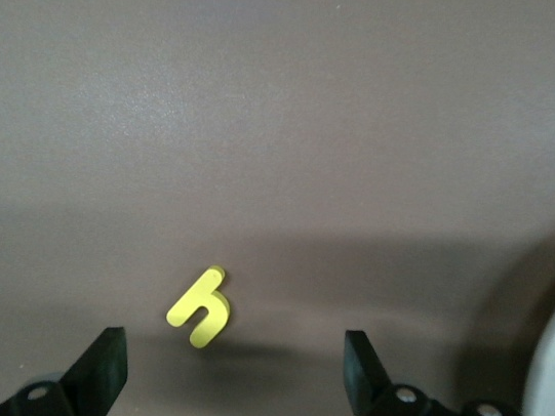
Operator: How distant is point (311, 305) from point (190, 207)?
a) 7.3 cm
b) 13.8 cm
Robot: a) 7.3 cm
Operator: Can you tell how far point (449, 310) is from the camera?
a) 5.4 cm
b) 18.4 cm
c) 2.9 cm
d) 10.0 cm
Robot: b) 18.4 cm
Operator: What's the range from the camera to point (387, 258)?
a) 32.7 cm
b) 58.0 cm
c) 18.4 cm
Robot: c) 18.4 cm
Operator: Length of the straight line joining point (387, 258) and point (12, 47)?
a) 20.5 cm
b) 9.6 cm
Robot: a) 20.5 cm
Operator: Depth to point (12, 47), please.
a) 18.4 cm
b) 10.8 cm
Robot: a) 18.4 cm
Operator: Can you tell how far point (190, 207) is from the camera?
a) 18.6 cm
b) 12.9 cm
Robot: a) 18.6 cm
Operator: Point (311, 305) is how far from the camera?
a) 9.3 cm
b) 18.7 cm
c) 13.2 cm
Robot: b) 18.7 cm
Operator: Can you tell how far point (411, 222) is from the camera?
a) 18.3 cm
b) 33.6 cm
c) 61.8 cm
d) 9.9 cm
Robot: a) 18.3 cm
